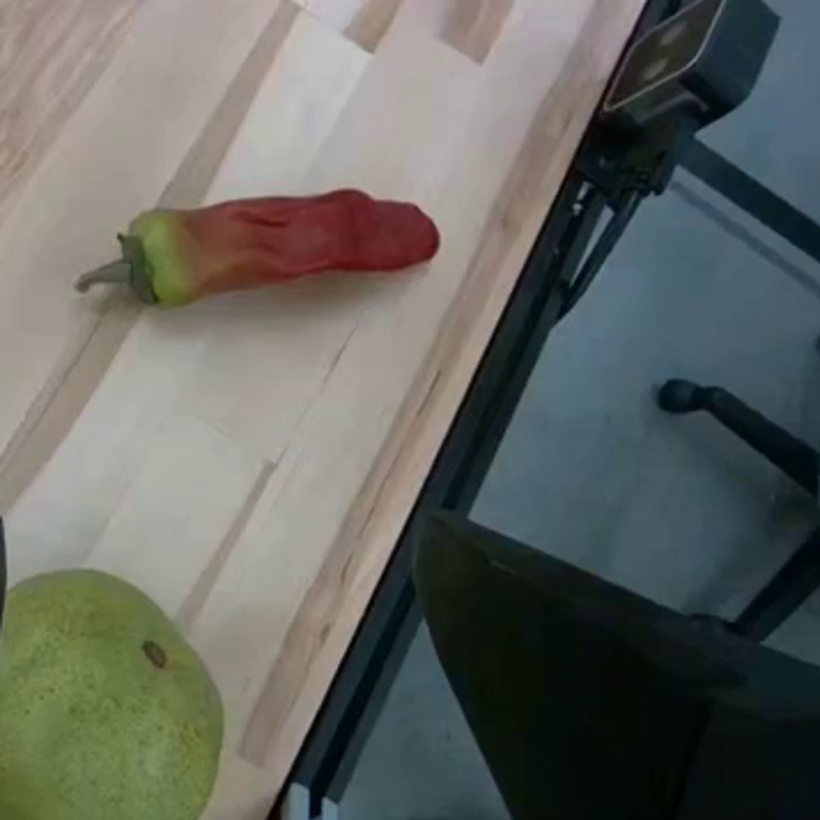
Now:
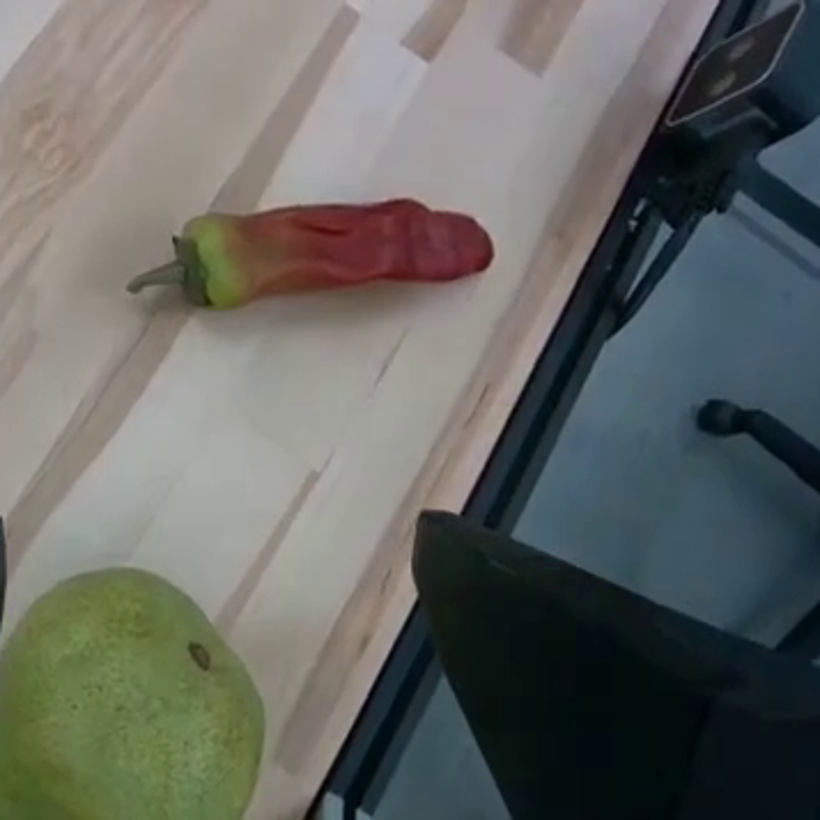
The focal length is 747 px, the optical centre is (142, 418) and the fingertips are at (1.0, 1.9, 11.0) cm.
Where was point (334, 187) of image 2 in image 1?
[279, 180]
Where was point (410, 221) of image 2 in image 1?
[355, 211]
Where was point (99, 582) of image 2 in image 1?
[53, 583]
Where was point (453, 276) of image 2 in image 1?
[400, 265]
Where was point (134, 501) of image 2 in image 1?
[88, 502]
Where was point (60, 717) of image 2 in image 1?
[13, 722]
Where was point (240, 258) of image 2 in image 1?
[186, 254]
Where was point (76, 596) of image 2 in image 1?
[28, 598]
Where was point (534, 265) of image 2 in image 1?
[479, 253]
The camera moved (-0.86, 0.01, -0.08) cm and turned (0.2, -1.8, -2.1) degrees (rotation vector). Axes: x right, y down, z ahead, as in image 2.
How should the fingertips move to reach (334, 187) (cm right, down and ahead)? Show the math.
In image 1: (279, 180)
Lens distortion: small
Without the rotation = (279, 180) rotated by (-0.2, 1.8, 2.1) degrees = (312, 187)
Parallax in x = 312 - 334 = -22 px
Pixels from centre = 312 - 142 = 170 px
Depth = (focal length * move right - pixels from centre * move ahead) / parallax = (747 * (-0.86) - 170 * (-0.08)) / (-22) = (-642.42 - (-13.6)) / (-22) = -628.82 / (-22) = 28.6 cm
Right of the camera = (x - centre x) * depth / focal length = (334 - 142) * 28.6 / 747 = 7.4 cm
Down from the camera = (y - centre y) * depth / focal length = (187 - 418) * 28.6 / 747 = -8.8 cm
From the fingertips = (right, down, depth) - fingertips = (7.4, -8.8, 28.6) - (1.0, 1.9, 11.0) = (6.4, -10.7, 17.6) cm
Is that point where the fingertips would close? no
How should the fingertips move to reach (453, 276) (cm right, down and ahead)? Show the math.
In image 1: (400, 265)
Lens distortion: small, but the parallax is too slight for a reliable depth
Estimated depth: about 27.3 cm
Right of the camera = (x - centre x) * depth / focal length = (453 - 142) * 27.3 / 747 = 11.4 cm
Down from the camera = (y - centre y) * depth / focal length = (276 - 418) * 27.3 / 747 = -5.2 cm
From the fingertips = (right, down, depth) - fingertips = (11.4, -5.2, 27.3) - (1.0, 1.9, 11.0) = (10.4, -7.1, 16.3) cm
Is that point where the fingertips would close? no
